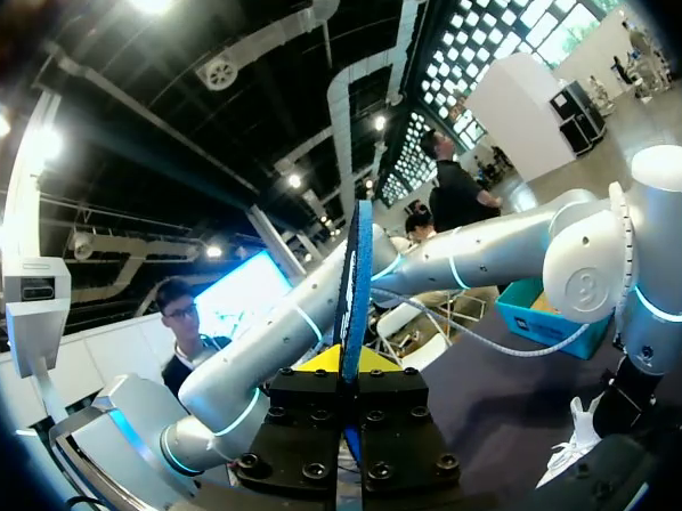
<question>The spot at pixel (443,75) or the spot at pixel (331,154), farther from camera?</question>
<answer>The spot at pixel (331,154) lies farther out.</answer>
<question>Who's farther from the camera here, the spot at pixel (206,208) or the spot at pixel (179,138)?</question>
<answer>Farther: the spot at pixel (206,208)</answer>
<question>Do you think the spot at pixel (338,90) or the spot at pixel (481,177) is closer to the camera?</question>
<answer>The spot at pixel (338,90) is closer.</answer>
